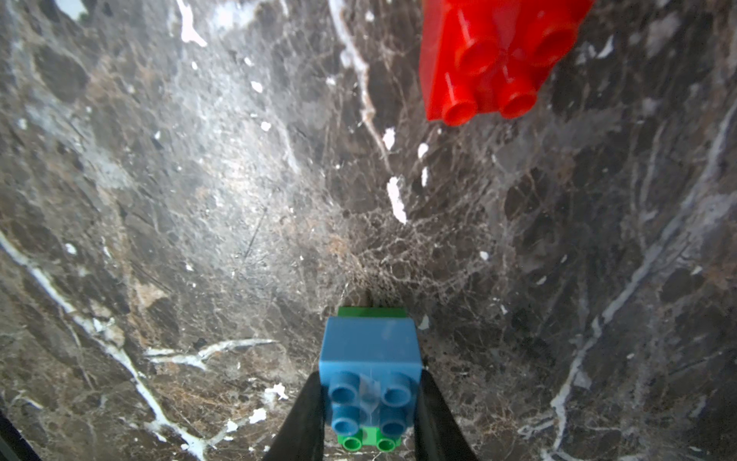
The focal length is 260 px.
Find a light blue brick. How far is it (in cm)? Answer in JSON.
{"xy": [369, 356], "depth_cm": 8.3}
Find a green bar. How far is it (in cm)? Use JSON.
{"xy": [351, 309], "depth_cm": 12.0}
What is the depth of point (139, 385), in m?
0.146
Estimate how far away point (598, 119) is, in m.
0.092
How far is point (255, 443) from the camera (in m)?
0.162
